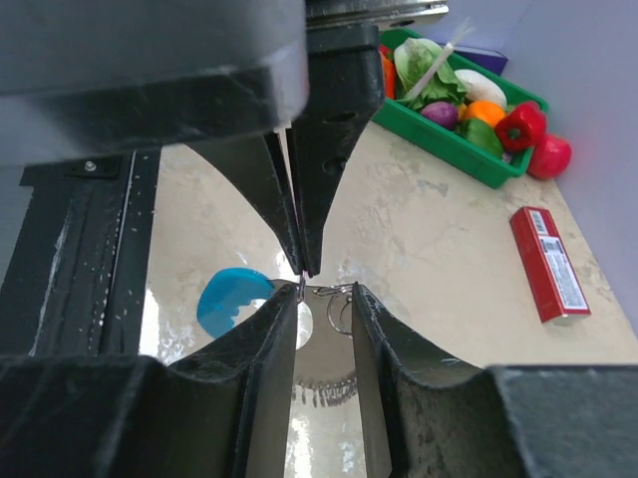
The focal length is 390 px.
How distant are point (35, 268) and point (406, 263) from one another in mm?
477

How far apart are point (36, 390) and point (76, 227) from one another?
21.79 inches

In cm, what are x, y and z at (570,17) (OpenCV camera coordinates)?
(44.9, -41.9, 71.3)

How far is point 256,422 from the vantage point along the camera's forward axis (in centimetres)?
6.7

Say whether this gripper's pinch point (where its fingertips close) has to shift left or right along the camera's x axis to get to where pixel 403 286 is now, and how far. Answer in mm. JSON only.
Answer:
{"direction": "right", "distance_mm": 109}

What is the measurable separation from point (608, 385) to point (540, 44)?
94.6 centimetres

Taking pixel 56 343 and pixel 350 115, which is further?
pixel 56 343

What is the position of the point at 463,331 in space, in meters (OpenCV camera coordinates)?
(0.187, 0.118, 0.537)

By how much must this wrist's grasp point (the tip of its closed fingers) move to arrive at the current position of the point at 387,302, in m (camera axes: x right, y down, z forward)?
(0.084, 0.060, 0.388)

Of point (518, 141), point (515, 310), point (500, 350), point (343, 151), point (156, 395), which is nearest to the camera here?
point (156, 395)

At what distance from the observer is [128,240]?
0.510 m

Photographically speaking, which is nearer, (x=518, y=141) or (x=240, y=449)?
(x=240, y=449)

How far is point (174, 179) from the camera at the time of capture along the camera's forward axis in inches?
22.55

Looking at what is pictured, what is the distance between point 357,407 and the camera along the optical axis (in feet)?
1.497

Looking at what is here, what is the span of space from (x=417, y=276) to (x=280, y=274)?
19.7 cm

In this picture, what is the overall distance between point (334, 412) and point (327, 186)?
377 millimetres

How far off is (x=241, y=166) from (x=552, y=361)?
22.47 inches

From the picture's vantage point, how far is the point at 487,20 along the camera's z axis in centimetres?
82.9

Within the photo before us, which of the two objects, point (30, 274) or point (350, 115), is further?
point (30, 274)

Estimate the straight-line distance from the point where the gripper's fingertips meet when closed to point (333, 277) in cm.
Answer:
39.3

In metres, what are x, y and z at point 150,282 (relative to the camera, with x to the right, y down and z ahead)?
(-0.221, 0.047, 0.487)

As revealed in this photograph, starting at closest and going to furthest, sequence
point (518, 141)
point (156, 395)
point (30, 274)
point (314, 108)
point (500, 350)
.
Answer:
1. point (156, 395)
2. point (314, 108)
3. point (30, 274)
4. point (500, 350)
5. point (518, 141)

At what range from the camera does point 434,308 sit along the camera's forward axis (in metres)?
0.547

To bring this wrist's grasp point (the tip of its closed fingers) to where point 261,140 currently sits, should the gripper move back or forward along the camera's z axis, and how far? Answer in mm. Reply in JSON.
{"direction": "back", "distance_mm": 40}

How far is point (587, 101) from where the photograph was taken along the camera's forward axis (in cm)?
67.7

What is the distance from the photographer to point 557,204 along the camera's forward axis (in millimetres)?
708

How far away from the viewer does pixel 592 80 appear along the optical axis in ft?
2.194
